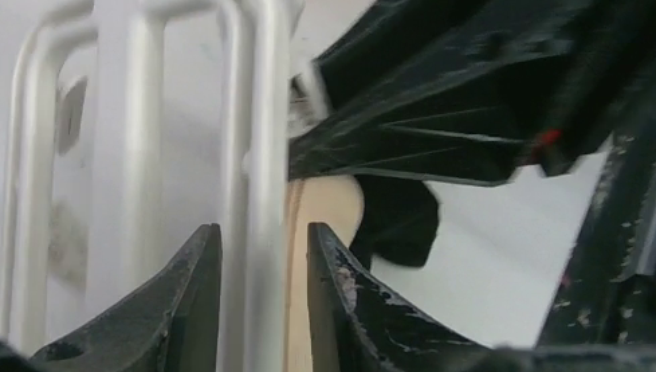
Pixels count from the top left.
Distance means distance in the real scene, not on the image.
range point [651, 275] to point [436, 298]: 16 cm
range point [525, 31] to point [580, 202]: 34 cm
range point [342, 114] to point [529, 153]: 6 cm
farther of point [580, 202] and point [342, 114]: point [580, 202]
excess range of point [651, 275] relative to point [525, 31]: 28 cm
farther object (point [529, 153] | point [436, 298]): point [436, 298]
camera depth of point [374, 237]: 38 cm
